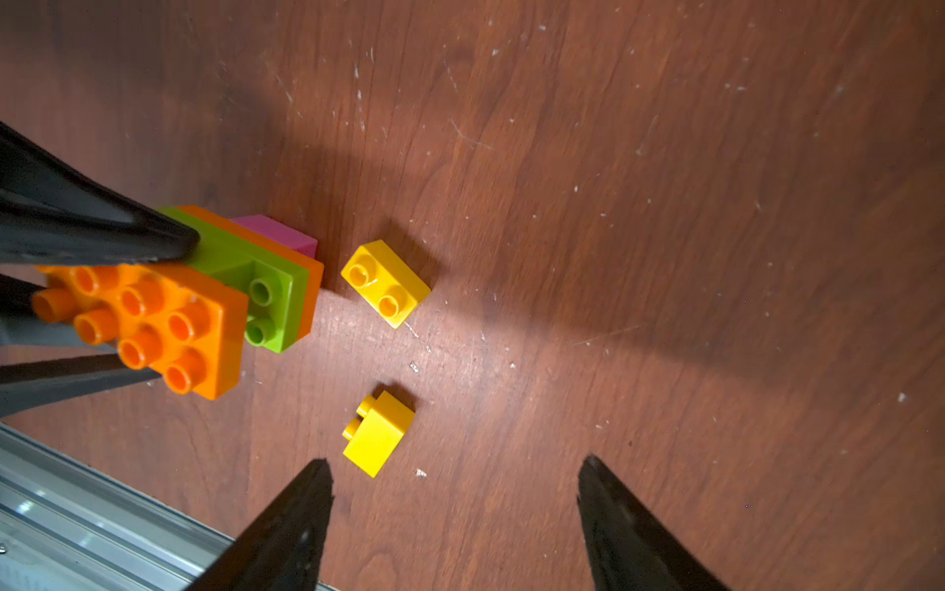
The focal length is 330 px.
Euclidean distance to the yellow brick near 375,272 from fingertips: 7.3 cm
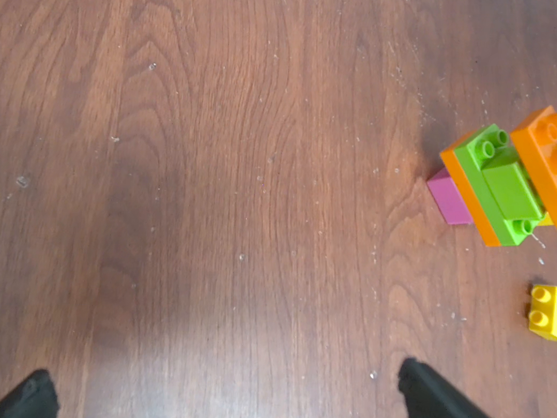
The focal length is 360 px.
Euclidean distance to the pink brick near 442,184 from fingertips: 20.8 cm
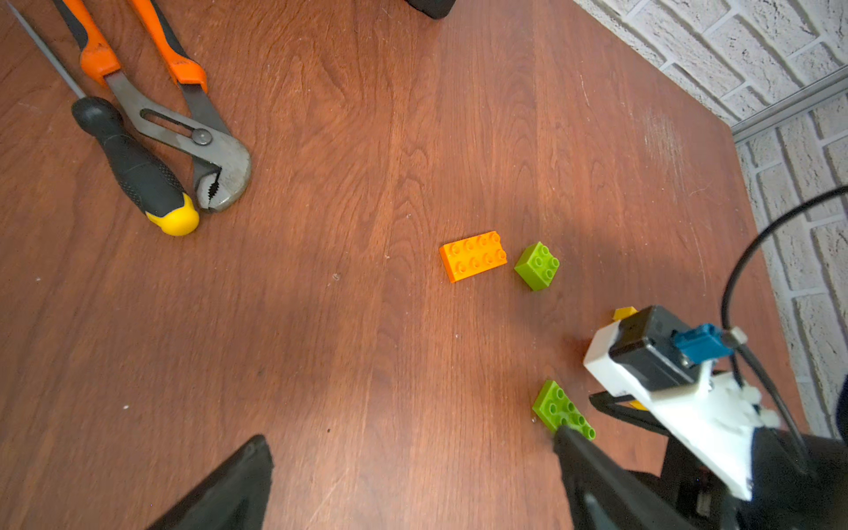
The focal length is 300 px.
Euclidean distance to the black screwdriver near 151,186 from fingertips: 19.9 cm
